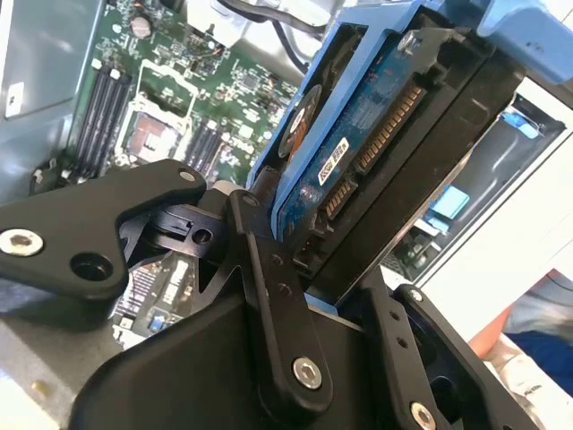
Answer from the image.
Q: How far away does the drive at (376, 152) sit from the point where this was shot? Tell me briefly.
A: Approximately 94 millimeters.
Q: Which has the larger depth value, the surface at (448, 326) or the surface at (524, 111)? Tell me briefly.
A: The surface at (524, 111), by depth.
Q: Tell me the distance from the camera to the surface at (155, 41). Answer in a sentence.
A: It's 390 millimeters away.
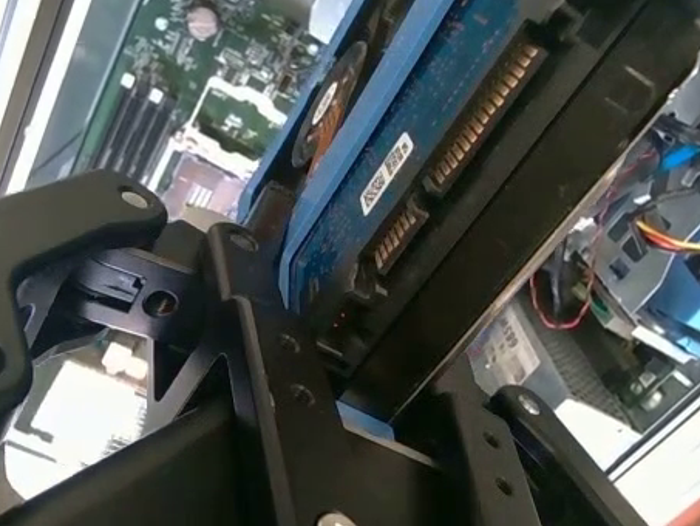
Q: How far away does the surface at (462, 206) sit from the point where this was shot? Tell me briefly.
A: Approximately 94 millimeters.
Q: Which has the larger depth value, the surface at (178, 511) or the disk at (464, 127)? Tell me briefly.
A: The disk at (464, 127), by depth.
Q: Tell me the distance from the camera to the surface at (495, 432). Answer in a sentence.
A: It's 102 millimeters away.
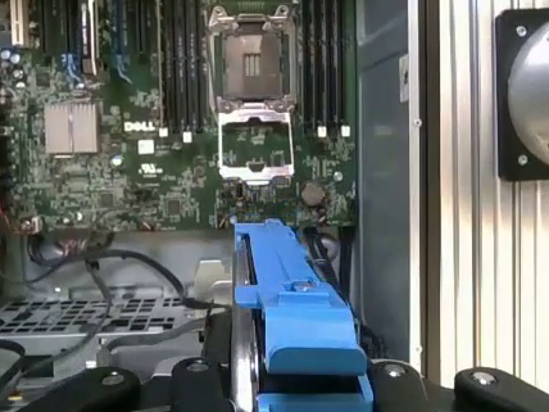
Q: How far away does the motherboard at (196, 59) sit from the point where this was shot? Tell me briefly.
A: Approximately 435 millimeters.
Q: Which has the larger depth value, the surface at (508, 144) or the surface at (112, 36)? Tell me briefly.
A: The surface at (508, 144), by depth.
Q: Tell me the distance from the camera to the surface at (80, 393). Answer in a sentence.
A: It's 100 millimeters away.
